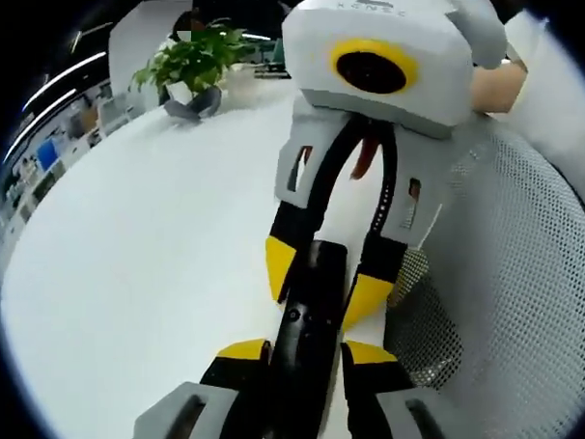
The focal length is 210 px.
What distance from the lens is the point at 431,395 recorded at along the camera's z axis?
1.44 inches

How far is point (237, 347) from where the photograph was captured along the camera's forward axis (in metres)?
0.084

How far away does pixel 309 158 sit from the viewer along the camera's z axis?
108 mm

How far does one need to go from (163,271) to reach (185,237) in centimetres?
4.2

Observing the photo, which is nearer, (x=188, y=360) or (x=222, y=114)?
(x=188, y=360)

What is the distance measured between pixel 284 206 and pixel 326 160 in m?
0.036

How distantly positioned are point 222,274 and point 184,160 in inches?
9.39

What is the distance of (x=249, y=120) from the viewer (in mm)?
442

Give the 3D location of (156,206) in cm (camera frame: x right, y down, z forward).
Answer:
(-17.3, -2.0, 21.9)

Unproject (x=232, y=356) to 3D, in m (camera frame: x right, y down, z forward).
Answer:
(-0.029, 0.061, 0.075)

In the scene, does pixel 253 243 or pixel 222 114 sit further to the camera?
pixel 222 114

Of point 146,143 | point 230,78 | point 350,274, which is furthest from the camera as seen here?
point 230,78

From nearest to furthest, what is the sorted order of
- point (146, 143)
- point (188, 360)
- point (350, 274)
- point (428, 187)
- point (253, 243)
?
1. point (428, 187)
2. point (188, 360)
3. point (350, 274)
4. point (253, 243)
5. point (146, 143)

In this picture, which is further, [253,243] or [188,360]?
[253,243]

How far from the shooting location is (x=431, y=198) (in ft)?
0.266

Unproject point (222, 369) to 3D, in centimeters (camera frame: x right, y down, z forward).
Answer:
(-3.0, 5.9, 6.3)

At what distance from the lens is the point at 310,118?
0.336 feet

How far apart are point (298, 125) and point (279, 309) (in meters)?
0.123

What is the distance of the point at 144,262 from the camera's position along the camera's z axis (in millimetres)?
162

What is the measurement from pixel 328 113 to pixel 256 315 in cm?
13.9

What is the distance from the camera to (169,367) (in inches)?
3.90

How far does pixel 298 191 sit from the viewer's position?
0.114 meters

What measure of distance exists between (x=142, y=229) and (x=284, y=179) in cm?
19.0
